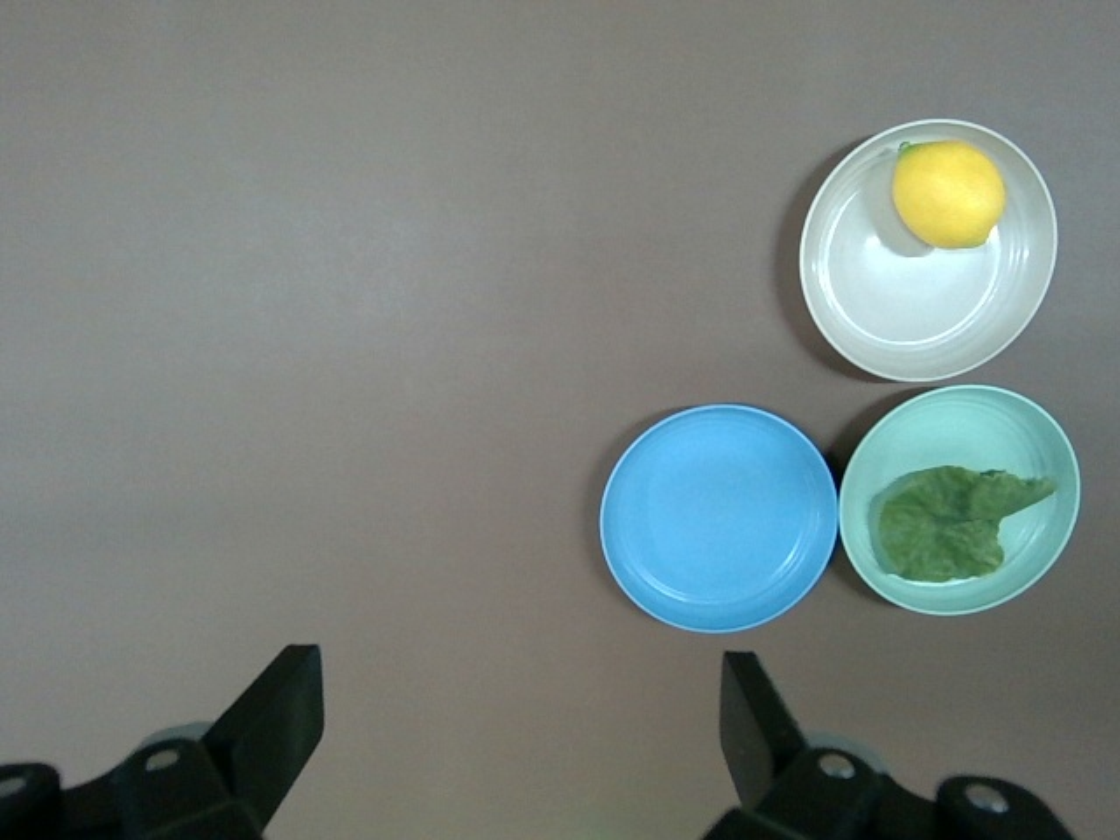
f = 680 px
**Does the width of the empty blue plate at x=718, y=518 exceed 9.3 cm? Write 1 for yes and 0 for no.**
1

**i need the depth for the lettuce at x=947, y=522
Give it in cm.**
57.2 cm or so.

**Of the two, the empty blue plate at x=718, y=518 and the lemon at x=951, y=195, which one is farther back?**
The empty blue plate is the farther one.

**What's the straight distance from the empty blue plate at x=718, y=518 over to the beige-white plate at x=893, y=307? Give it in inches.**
It's about 8.8 in.

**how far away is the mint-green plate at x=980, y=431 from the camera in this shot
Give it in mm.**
560 mm.

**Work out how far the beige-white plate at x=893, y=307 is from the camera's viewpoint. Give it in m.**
0.545 m.

